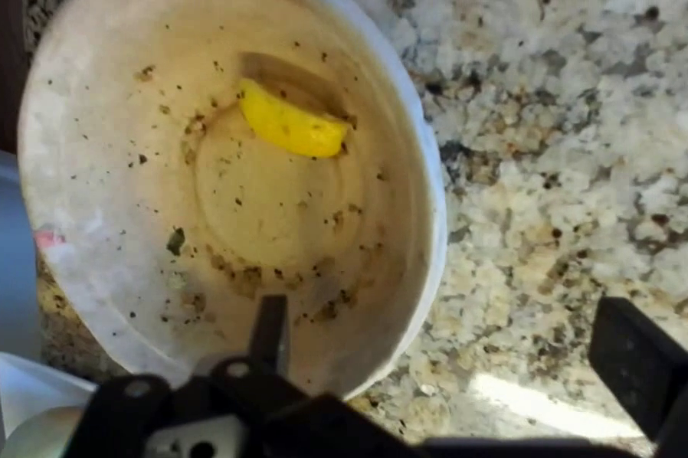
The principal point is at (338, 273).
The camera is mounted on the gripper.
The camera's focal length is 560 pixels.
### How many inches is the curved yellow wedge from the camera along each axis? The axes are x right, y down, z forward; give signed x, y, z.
(-0.8, -2.6, 10.0)

